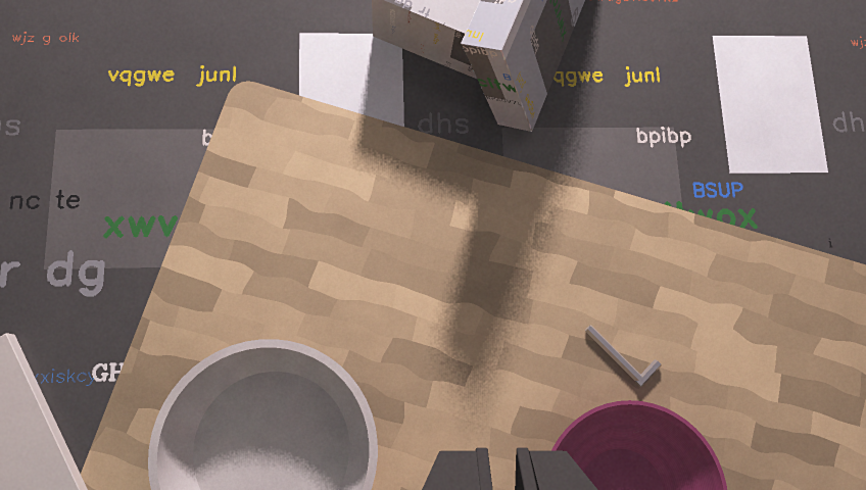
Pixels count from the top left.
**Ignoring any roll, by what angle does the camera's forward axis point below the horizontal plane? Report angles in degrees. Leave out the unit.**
77

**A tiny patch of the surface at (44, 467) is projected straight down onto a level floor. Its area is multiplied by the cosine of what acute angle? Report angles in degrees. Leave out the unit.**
0

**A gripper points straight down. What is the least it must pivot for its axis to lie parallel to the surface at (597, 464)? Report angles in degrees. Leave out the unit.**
90

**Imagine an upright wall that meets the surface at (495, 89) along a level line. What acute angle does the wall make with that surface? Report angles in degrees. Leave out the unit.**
0

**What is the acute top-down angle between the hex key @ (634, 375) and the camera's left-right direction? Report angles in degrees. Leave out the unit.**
46

